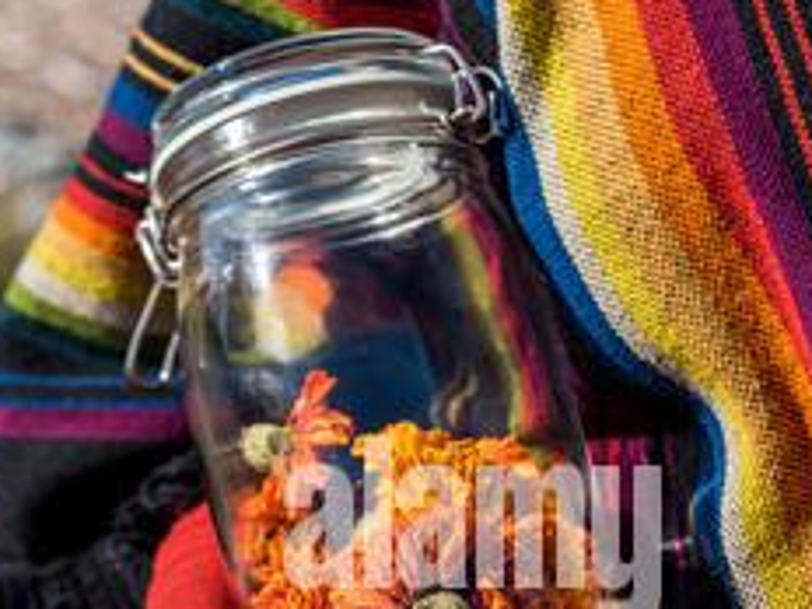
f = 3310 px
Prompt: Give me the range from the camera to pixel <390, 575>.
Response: Approx. 33.1 in.

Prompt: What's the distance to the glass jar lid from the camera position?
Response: Approx. 34.5 in.

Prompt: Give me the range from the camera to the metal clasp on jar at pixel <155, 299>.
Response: Approx. 38.9 in.

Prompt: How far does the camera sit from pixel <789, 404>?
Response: Approx. 35.0 in.

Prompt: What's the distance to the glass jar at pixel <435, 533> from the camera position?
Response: Approx. 33.2 in.

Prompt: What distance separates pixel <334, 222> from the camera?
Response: Approx. 35.6 in.

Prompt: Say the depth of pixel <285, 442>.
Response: Approx. 34.8 in.

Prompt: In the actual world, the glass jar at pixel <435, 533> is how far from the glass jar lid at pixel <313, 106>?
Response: Approx. 4.8 in.

